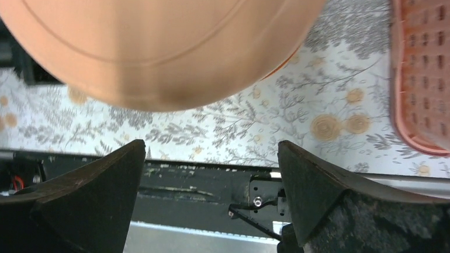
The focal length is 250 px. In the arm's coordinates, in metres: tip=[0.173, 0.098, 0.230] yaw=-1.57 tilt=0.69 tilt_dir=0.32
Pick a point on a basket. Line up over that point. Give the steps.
Basket: at (423, 57)
Where the gripper would land: (252, 93)
Error right in the image ≈ 0.182 m
Error up in the image ≈ 0.051 m
Image right, in the arm's axes = (cos(yaw), sin(yaw)) = (cos(-1.57), sin(-1.57)) = (0.001, -1.000)
Image up, in the arm's axes = (-sin(yaw), cos(yaw)) = (1.000, 0.001)
Move = error right * image right + error up * image up = 0.182 * (0.001, -1.000) + 0.051 * (1.000, 0.001) = (0.051, -0.182) m
Target = tip + move = (0.173, 0.098) + (0.051, -0.182) = (0.224, -0.084) m
Length of the move = sqrt(0.051^2 + (-0.182)^2) = 0.189 m
Lined up already (within 0.02 m)? 0.189 >= 0.02, so no
